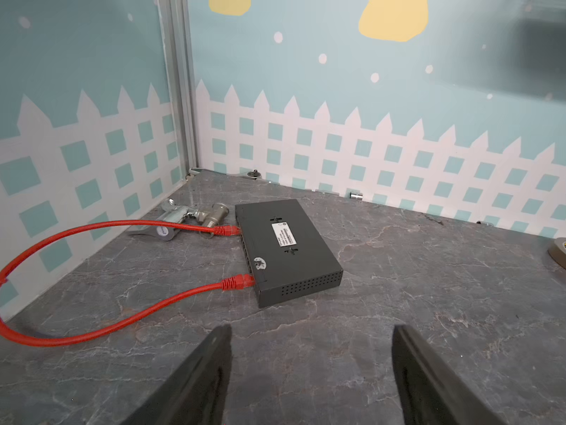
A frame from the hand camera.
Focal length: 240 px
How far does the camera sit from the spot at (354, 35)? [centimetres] The spot at (354, 35) sits about 37.8 cm away.
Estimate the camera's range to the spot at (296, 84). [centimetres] 43.2 cm, roughly.
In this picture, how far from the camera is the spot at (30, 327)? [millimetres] The camera is 233 mm from the spot at (30, 327).
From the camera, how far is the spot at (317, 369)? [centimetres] The depth is 21.0 cm.
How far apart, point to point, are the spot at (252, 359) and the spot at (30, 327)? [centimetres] I get 19.3 cm.
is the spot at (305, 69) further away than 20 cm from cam yes
